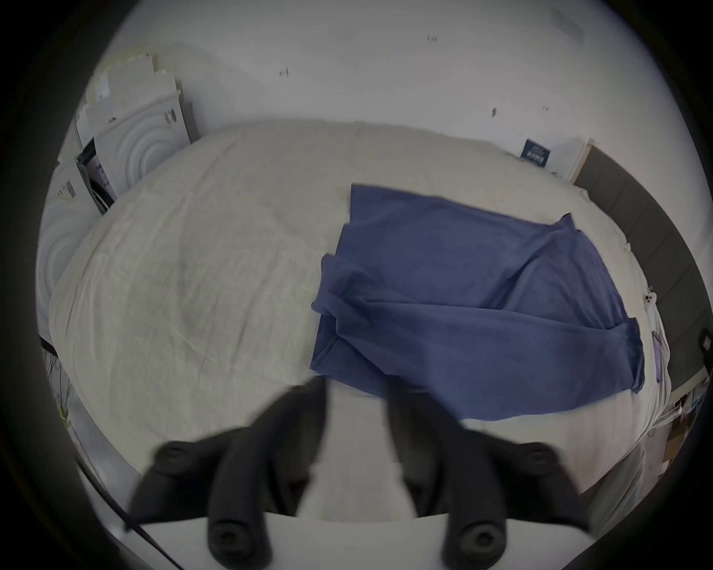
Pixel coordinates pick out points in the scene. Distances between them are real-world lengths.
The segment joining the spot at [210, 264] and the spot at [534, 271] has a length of 0.45 meters.
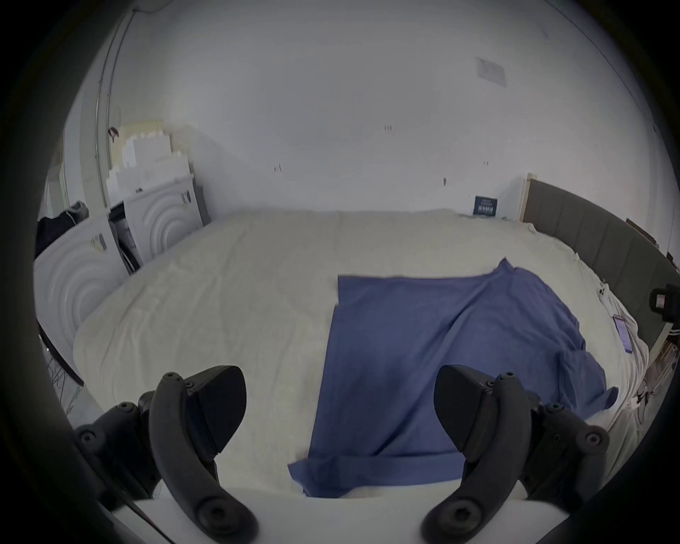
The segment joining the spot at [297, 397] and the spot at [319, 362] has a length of 0.07 meters.
